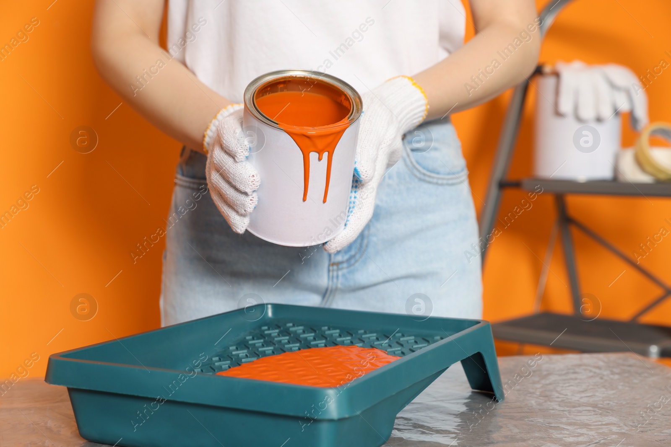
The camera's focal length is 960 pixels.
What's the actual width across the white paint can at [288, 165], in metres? 0.084
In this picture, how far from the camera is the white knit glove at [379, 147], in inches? 35.8
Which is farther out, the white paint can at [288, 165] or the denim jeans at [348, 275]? denim jeans
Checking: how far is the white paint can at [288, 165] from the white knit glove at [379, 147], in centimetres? 15.0
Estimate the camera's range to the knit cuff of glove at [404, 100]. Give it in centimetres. 94.9
